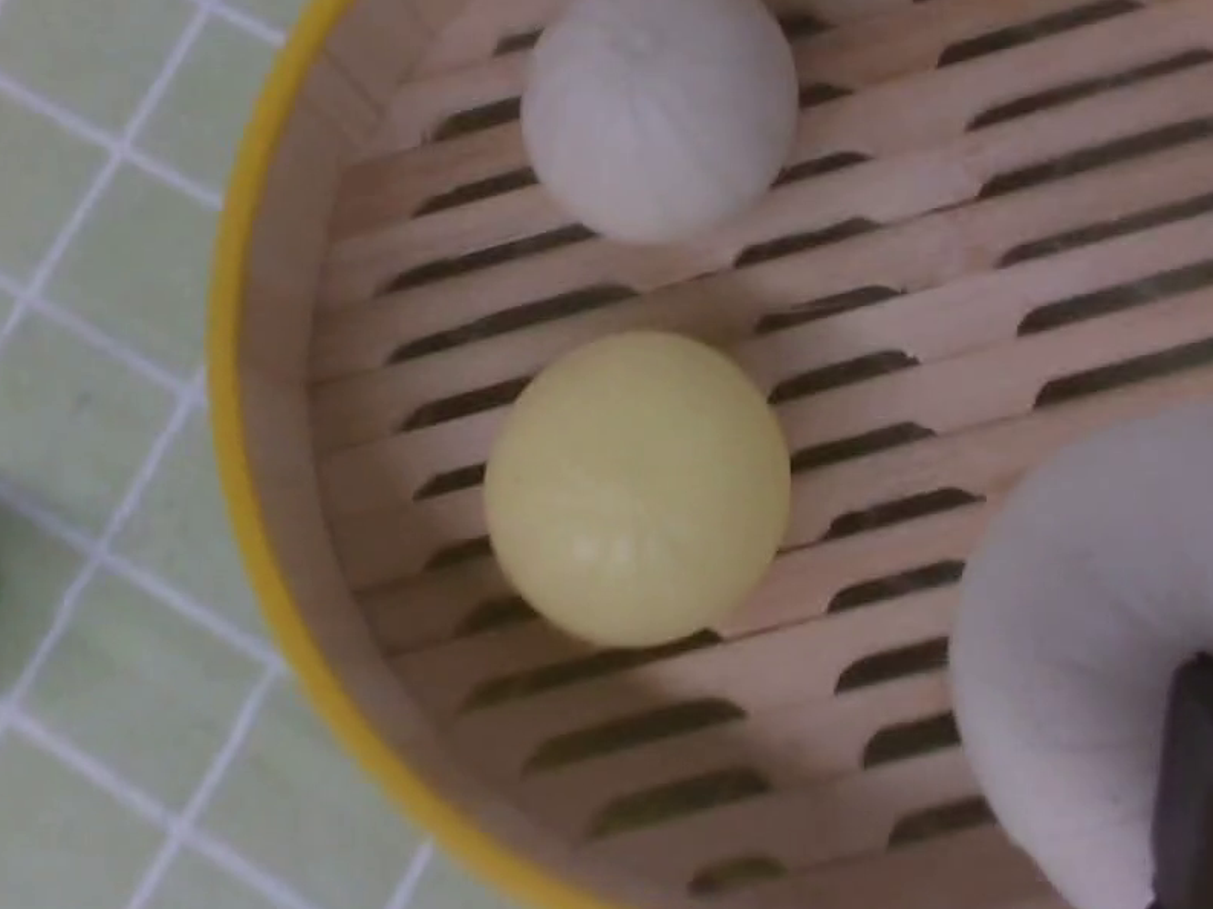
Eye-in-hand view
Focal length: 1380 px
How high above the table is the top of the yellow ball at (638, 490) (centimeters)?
6.5 cm
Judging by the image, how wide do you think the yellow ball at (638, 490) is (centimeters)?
5.4 cm
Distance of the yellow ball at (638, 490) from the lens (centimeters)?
23.0 cm
